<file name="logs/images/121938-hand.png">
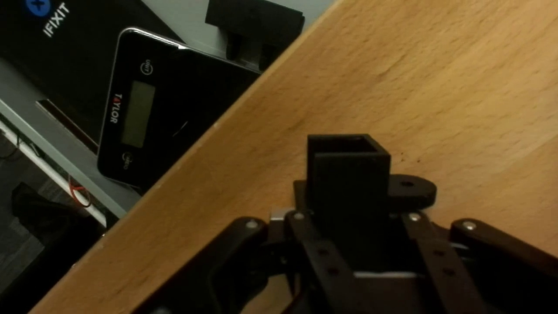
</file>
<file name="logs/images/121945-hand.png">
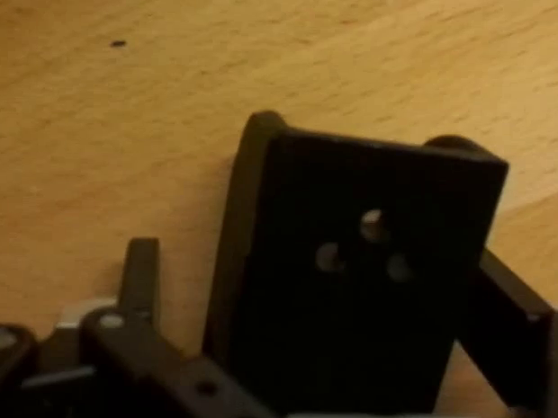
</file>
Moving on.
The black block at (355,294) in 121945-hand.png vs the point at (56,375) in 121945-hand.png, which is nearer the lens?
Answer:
point at (56,375) in 121945-hand.png
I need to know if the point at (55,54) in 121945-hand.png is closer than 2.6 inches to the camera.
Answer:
no
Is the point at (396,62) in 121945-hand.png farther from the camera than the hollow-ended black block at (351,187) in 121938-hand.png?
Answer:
yes
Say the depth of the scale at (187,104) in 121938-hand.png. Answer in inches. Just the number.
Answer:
11.3
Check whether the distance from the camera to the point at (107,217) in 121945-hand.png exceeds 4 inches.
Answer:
yes
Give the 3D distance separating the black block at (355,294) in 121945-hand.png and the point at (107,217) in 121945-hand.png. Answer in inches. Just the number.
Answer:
2.7
